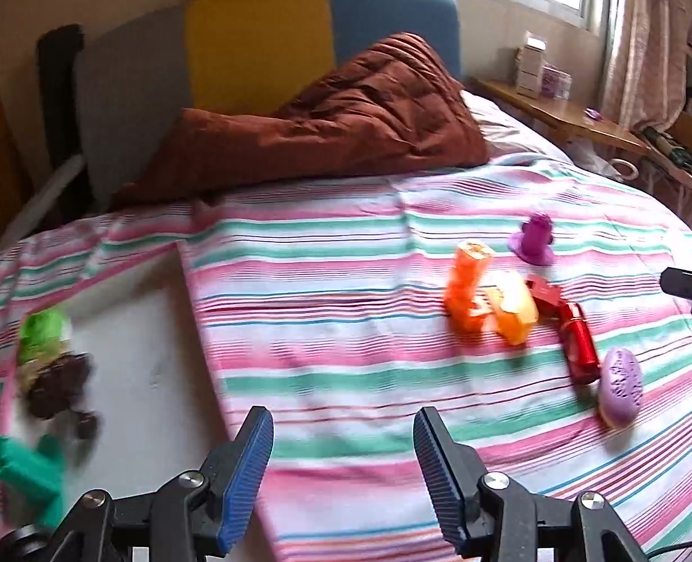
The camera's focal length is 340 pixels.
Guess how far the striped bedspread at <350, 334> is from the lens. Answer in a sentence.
The striped bedspread at <350, 334> has a depth from the camera of 24.1cm.
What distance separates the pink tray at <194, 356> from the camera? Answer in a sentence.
From the viewpoint of this photo, the pink tray at <194, 356> is 21.9cm away.
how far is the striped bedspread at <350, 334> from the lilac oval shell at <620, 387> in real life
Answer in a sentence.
The direct distance between the lilac oval shell at <620, 387> and the striped bedspread at <350, 334> works out to 20.5cm.
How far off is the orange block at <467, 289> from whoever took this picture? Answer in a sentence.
The camera is separated from the orange block at <467, 289> by 24.1cm.
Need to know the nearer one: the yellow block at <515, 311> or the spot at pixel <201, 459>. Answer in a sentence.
Of the spot at pixel <201, 459> and the yellow block at <515, 311>, the one nearer the lens is the spot at pixel <201, 459>.
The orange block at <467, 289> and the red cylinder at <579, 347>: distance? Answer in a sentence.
The vector from the orange block at <467, 289> to the red cylinder at <579, 347> has a length of 10.0cm.
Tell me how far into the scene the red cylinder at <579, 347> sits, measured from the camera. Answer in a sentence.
Seen from the camera, the red cylinder at <579, 347> lies at a depth of 21.2cm.
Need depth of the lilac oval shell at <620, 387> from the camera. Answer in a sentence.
Along the camera's viewing axis, the lilac oval shell at <620, 387> is 17.6cm out.
